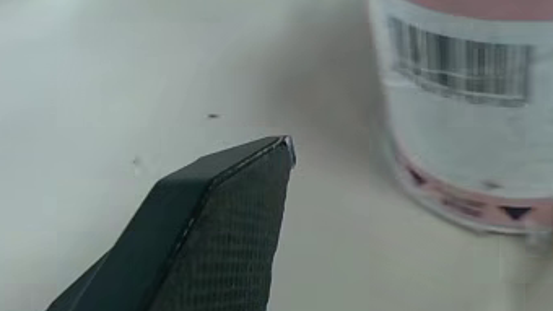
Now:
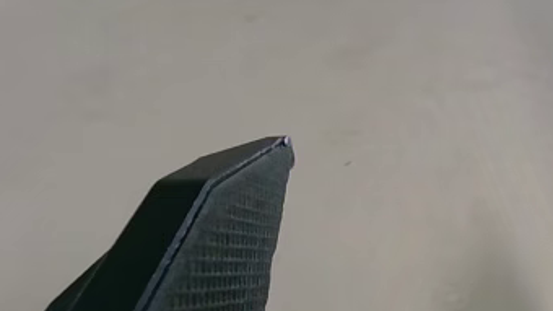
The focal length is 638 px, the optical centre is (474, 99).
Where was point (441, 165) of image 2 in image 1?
out of view
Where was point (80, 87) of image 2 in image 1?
out of view
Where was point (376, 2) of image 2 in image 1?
out of view
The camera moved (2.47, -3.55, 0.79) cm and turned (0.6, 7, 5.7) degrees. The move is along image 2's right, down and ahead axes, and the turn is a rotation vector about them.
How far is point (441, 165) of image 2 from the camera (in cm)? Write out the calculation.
Match in image 1: out of view, so can't triangulate
Depth by eye ≈ 18.9 cm
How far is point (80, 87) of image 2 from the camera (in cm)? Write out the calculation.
Match in image 1: out of view, so can't triangulate
Depth by eye ≈ 21.8 cm
